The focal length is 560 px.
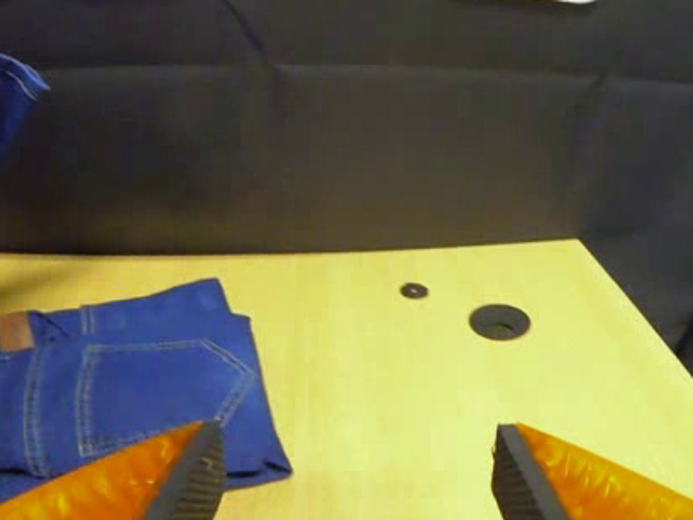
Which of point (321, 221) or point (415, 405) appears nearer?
point (415, 405)

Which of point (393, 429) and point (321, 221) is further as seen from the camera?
point (321, 221)

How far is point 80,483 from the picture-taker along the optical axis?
0.346 ft

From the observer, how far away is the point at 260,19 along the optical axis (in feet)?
1.178

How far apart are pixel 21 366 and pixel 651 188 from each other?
0.610 m

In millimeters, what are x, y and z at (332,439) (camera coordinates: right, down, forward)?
(-9, 135, 342)

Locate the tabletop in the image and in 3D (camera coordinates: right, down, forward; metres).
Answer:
(383, 373), at (0.028, 0.097, 0.399)

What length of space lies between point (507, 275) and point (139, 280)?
357 millimetres

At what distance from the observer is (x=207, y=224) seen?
20.02 inches

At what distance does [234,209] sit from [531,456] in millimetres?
414

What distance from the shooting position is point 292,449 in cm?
33.2

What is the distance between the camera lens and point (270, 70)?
1.285ft

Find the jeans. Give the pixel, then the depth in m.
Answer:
[61, 398], 0.321 m

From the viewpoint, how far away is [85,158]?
0.438 m

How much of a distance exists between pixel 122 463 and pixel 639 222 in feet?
1.867

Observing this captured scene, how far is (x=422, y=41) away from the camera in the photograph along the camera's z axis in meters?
0.384

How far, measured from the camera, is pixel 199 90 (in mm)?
398

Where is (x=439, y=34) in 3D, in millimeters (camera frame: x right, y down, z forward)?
(72, -195, 381)
